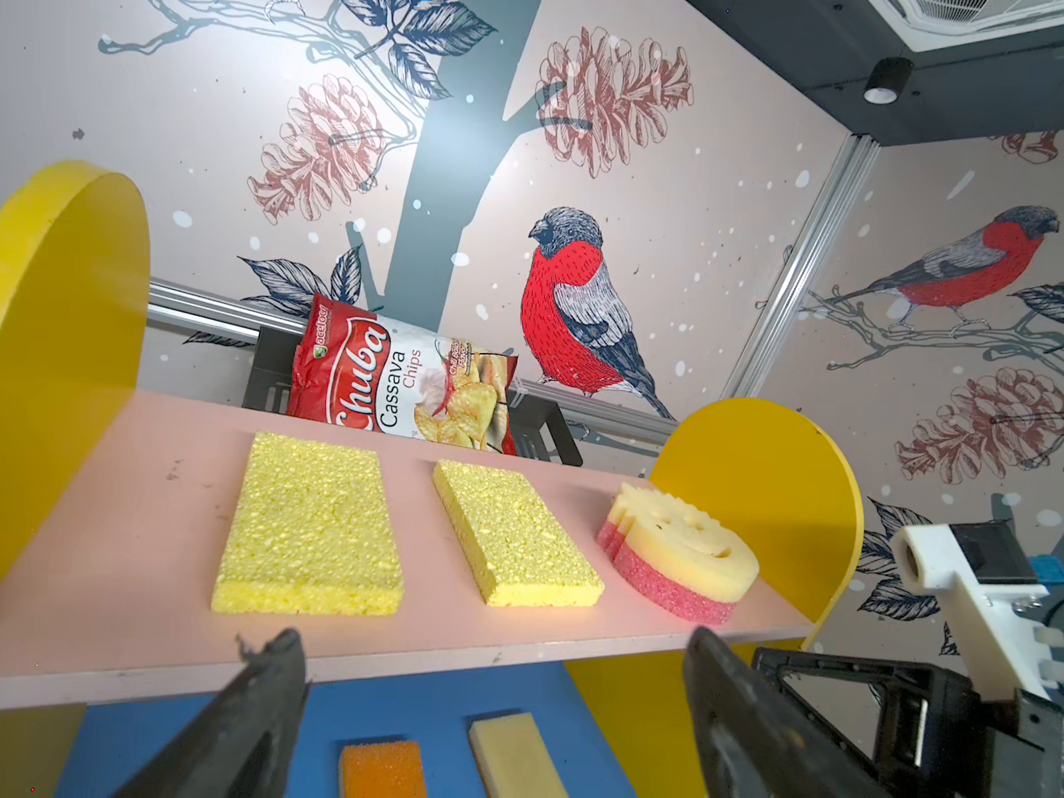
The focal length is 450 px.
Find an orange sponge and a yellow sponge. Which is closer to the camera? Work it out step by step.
Orange sponge: at (382, 771), depth ≈ 37.9 cm
Yellow sponge: at (310, 552), depth ≈ 20.2 cm
Compare the depths: 20.2 < 37.9
Answer: yellow sponge
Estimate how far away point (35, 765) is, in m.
0.26
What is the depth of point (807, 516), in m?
0.38
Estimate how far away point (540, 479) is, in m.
0.41
